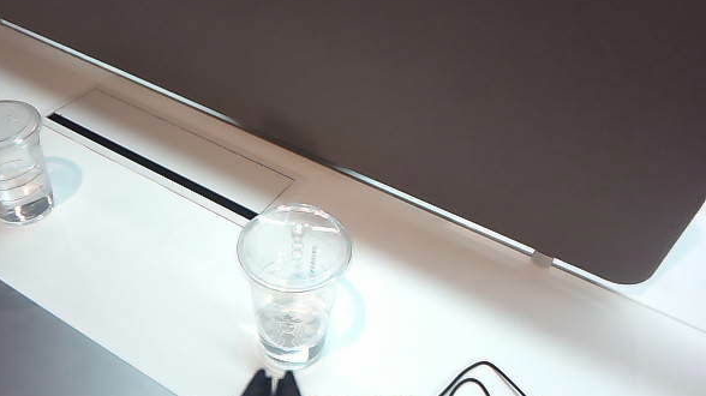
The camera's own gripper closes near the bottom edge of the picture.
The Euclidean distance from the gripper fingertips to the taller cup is 33.6 cm.
